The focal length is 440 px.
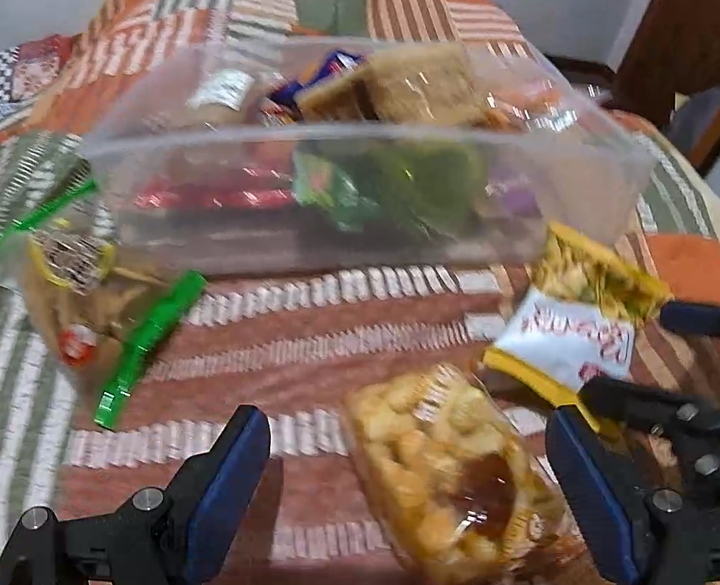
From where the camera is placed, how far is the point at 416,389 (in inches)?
5.34

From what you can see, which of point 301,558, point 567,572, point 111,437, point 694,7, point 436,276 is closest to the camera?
point 567,572

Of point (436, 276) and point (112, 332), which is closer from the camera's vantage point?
point (112, 332)

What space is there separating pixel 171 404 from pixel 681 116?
1915 millimetres

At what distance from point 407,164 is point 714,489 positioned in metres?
0.155

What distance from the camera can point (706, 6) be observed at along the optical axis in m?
1.154

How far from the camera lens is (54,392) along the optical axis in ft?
0.522

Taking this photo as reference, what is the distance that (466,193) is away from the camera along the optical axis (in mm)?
178

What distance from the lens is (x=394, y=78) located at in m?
0.154

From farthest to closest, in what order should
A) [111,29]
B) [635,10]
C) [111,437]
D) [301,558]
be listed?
[635,10]
[111,29]
[111,437]
[301,558]

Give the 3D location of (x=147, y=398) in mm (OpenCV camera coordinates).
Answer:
(-88, 43, 160)

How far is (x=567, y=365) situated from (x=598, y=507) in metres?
0.093

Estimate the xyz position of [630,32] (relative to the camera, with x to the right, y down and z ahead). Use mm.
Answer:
(1349, -1363, 1631)

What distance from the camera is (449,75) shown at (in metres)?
0.165

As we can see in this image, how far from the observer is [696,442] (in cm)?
9.7

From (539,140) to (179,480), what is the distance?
0.172 meters

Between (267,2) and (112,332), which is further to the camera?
(267,2)

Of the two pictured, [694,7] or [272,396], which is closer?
[272,396]

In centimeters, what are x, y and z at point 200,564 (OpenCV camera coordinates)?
(-3.1, 5.0, 6.6)

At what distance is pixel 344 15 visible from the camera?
50.1cm

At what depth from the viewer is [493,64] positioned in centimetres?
26.9

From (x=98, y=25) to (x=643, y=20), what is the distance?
2.286 metres

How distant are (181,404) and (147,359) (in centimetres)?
3.0
